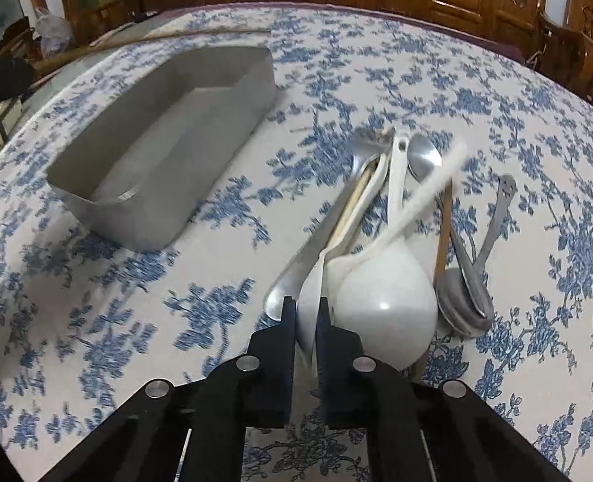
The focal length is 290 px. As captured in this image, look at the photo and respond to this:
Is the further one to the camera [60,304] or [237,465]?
[60,304]

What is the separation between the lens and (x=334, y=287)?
0.475 feet

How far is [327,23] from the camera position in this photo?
0.422 m

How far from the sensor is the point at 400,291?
133 mm

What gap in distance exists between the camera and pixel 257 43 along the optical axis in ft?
1.221

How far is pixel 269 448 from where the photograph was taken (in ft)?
0.381

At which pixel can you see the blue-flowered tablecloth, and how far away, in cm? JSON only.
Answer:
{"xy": [117, 342], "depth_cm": 14.7}

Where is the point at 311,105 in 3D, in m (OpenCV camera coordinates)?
(0.014, -0.130, 0.259)

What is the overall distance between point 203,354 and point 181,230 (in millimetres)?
86

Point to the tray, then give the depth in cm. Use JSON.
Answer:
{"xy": [141, 218], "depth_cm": 15.2}

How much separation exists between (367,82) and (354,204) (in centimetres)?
18.8

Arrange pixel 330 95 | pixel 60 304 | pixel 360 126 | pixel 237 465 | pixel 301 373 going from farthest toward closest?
pixel 330 95
pixel 360 126
pixel 60 304
pixel 301 373
pixel 237 465

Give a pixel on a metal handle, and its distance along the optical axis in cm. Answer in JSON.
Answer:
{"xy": [331, 221], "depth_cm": 18.2}

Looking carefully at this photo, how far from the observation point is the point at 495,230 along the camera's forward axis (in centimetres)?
17.2

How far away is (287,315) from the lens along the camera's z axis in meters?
0.108

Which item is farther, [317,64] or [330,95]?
[317,64]

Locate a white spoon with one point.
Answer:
(309, 290)

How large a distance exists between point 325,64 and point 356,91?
7.7cm

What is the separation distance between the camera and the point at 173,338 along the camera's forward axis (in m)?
0.149

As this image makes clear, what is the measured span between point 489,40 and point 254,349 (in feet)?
3.985

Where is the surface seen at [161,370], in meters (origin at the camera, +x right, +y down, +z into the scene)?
(-0.075, 0.072, 0.138)
